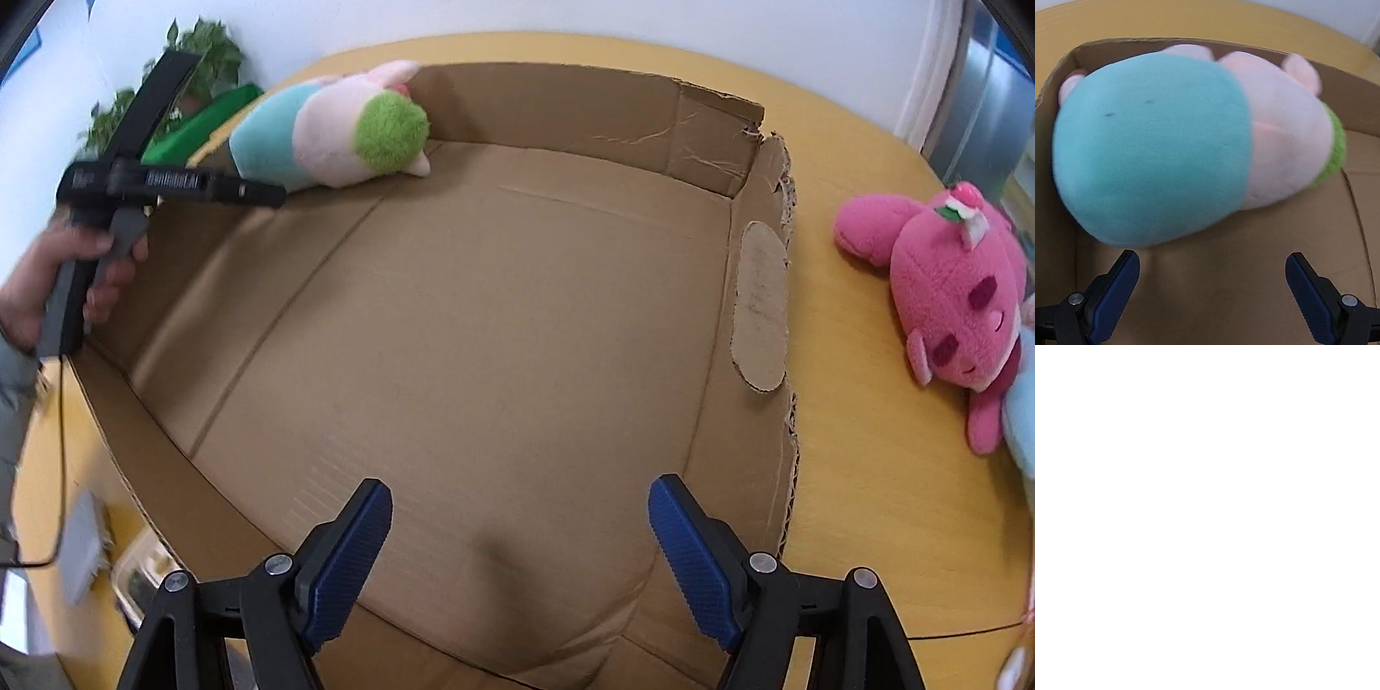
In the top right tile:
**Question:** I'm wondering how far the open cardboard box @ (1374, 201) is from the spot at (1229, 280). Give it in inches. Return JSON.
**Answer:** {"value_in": 7.9}

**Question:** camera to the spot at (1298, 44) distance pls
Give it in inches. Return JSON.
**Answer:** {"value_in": 15.8}

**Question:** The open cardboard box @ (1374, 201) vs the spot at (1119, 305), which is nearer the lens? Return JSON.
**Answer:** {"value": "spot at (1119, 305)"}

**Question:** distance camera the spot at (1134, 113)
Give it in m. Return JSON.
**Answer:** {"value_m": 0.087}

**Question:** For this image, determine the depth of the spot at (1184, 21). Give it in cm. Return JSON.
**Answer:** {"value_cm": 35.9}

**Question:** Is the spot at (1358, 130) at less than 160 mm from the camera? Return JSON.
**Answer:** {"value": false}

